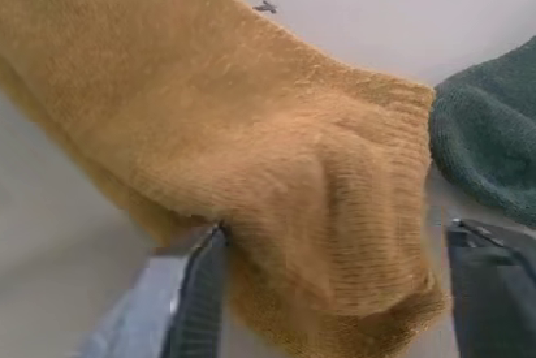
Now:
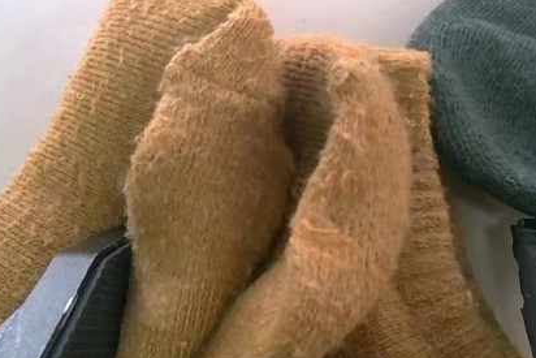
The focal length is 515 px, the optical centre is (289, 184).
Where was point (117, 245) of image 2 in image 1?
on the gripper
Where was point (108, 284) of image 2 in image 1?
on the gripper
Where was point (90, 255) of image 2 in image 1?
on the gripper
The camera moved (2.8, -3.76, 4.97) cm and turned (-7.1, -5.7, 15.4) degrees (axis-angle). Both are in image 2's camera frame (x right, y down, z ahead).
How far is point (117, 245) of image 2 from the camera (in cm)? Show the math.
In image 1: it moves with the camera, so can't triangulate
Depth: about 8.1 cm
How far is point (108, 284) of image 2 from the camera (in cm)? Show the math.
In image 1: it moves with the camera, so can't triangulate
Depth: about 7.5 cm
